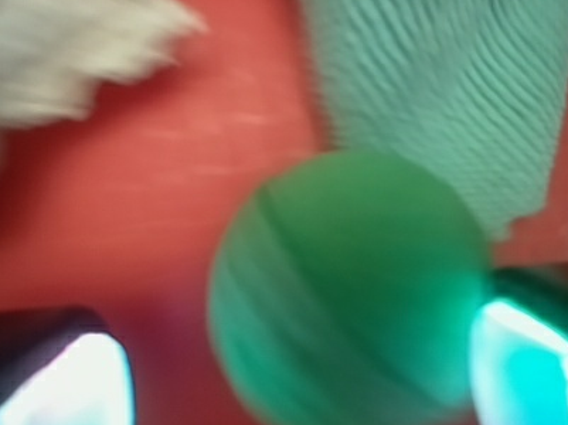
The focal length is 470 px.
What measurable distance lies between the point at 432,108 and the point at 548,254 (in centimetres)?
4.0

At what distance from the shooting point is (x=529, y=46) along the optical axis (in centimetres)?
8.1

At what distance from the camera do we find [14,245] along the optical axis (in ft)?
0.293

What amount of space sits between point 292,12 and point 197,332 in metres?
0.065

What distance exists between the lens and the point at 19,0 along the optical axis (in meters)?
0.066

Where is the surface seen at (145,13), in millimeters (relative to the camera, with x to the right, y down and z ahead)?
(-23, -33, 75)

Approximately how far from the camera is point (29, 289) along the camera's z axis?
0.089 meters

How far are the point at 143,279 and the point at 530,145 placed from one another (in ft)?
0.256

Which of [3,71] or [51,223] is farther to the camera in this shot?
[51,223]

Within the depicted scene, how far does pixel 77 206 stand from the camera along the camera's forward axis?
0.090 m

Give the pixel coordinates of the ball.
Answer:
(350, 302)

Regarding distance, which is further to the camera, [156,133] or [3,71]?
[156,133]

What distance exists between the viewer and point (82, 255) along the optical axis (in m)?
0.090

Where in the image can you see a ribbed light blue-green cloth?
(442,12)

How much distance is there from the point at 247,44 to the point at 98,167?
38mm

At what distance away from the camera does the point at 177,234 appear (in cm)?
9.1

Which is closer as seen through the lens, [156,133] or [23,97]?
[23,97]

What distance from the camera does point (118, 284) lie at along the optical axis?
0.090 meters

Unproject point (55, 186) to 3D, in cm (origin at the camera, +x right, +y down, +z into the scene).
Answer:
(-4.3, -0.5, 8.9)
